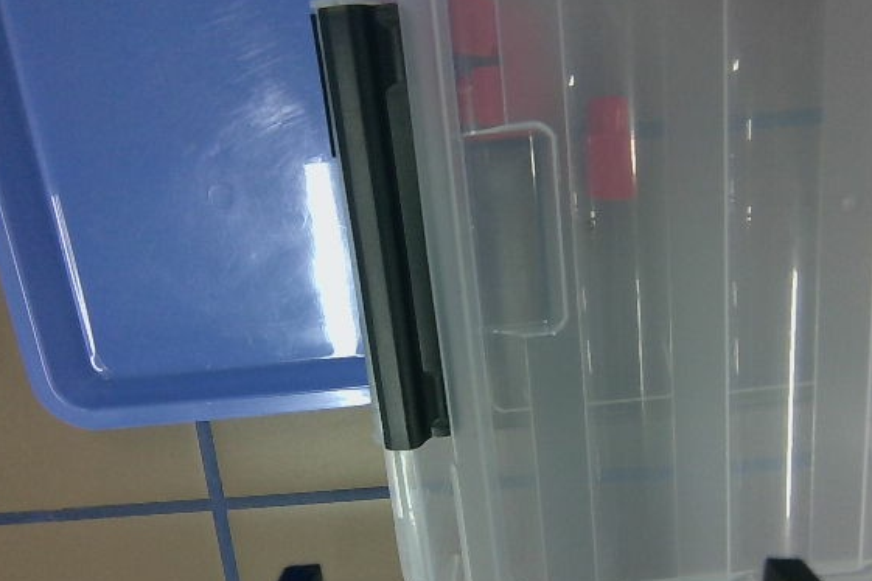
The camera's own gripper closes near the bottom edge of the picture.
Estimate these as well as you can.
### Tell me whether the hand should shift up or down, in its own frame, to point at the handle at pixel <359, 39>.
up

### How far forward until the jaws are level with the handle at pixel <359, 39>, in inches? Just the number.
4.5

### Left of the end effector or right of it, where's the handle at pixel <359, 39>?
left

